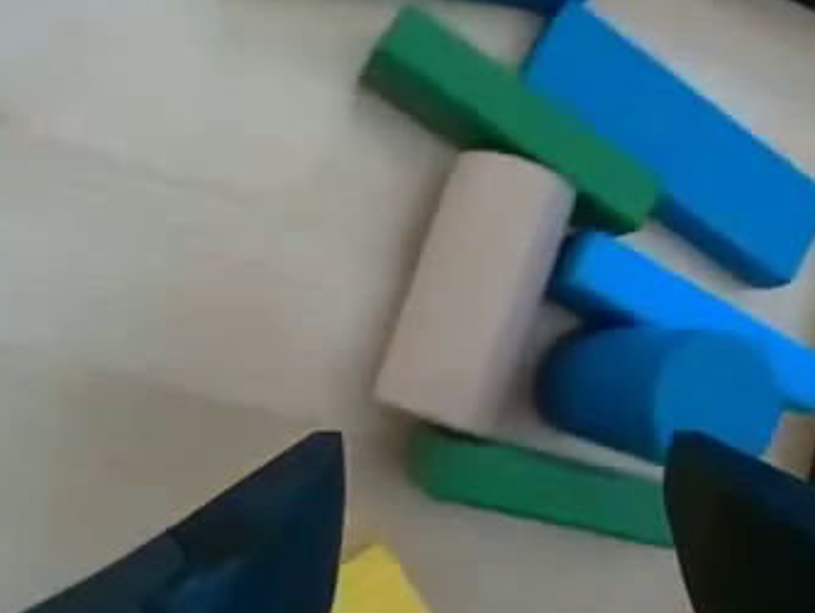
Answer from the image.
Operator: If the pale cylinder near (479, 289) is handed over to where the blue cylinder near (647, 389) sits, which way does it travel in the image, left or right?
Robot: Right
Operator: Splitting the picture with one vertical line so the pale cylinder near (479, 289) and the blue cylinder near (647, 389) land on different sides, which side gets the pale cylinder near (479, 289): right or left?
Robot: Left
